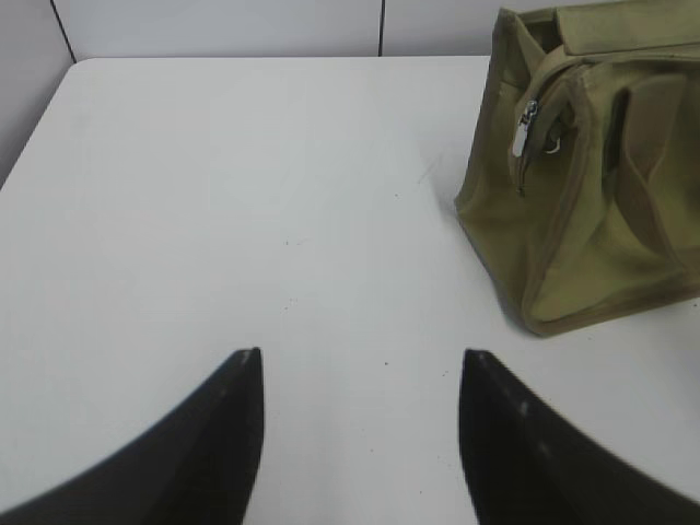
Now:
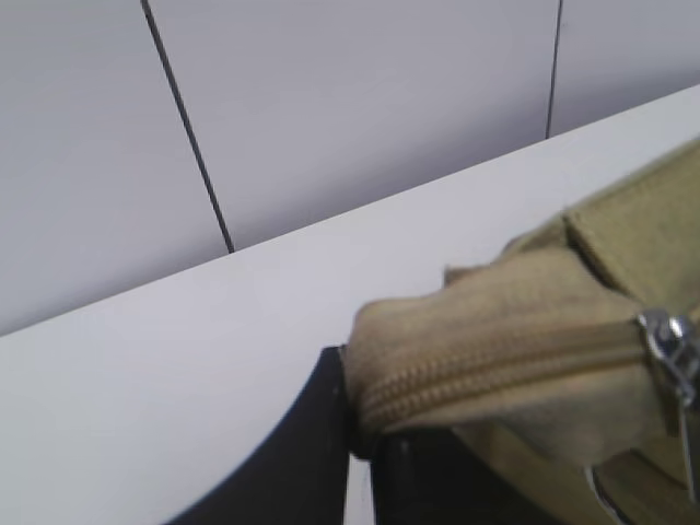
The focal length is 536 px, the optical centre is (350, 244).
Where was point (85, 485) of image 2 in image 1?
[275, 139]
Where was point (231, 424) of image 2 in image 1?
[357, 138]
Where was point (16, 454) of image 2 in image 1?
[239, 116]
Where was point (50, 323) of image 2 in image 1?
[261, 61]
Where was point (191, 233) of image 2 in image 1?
[358, 36]
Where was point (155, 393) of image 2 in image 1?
[318, 112]
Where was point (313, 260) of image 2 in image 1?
[432, 76]
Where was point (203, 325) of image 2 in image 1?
[353, 89]
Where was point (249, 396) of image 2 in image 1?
[371, 129]
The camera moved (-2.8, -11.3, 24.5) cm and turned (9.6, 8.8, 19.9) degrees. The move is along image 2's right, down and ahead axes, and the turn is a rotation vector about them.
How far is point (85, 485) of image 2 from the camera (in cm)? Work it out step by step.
Same point in image 1: (275, 139)
Lens distortion: small
Without the rotation = (275, 139) rotated by (-9.6, -8.8, -19.9) degrees = (175, 273)
Parallax in y = 273 − 485 = -212 px
Pixels from centre = 273 − 244 = 29 px
Depth = (focal length × move down − pixels from centre × move ahead) / parallax = (536 × (-11.3) − 29 × 24.5) / (-212) = (-6056.8 − 710.5) / (-212) = -6767.3 / (-212) = 31.9 cm
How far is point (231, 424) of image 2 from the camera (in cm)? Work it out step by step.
Same point in image 1: (357, 138)
Lens distortion: small
Without the rotation = (357, 138) rotated by (-9.6, -8.8, -19.9) degrees = (255, 245)
Parallax in y = 245 − 424 = -179 px
Pixels from centre = 245 − 244 = 1 px
Depth = (focal length × move down − pixels from centre × move ahead) / parallax = (536 × (-11.3) − 1 × 24.5) / (-179) = (-6056.8 − 24.5) / (-179) = -6081.3 / (-179) = 34.0 cm
